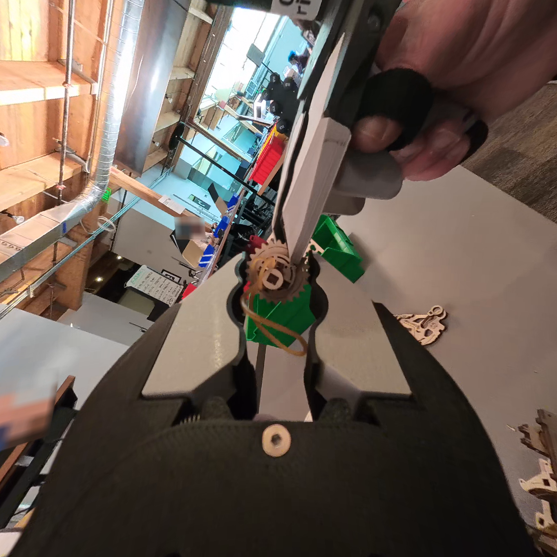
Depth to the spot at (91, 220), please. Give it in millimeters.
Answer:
Around 4720 millimeters.
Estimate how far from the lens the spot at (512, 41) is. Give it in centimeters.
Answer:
Depth: 11.5 centimeters.
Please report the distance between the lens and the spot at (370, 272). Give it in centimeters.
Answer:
Roughly 43.3 centimeters from the viewpoint.
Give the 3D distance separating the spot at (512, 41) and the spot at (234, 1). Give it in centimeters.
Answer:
Looks like 15.0 centimeters.
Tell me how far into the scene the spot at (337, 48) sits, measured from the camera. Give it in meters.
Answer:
About 0.107 meters from the camera.
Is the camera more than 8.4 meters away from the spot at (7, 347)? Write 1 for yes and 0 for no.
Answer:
0
